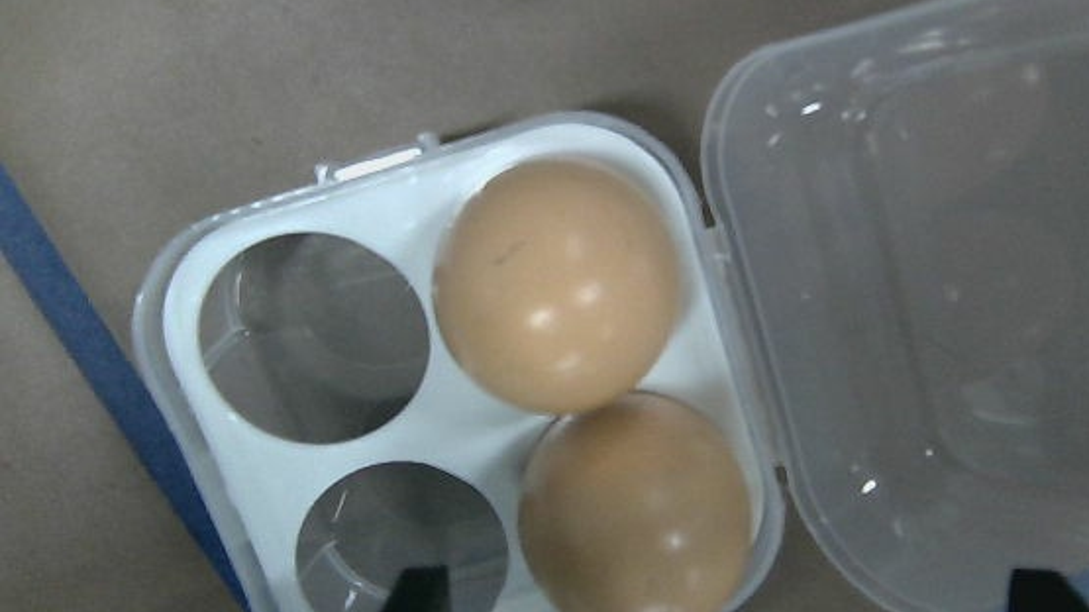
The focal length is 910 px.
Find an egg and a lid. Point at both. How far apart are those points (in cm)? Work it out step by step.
Egg: at (634, 505), depth ≈ 14.8 cm
Lid: at (984, 195), depth ≈ 20.1 cm
Difference in the image plane ≈ 9.6 cm
Depth difference = 20.1 - 14.8 = 5.3 cm
Total distance = sqrt(difference in the image plane^2 + depth difference^2) = sqrt(9.6^2 + 5.3^2) = 11.0 cm
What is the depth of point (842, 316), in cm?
20.4
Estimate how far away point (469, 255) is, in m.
0.14
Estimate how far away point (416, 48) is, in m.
0.19
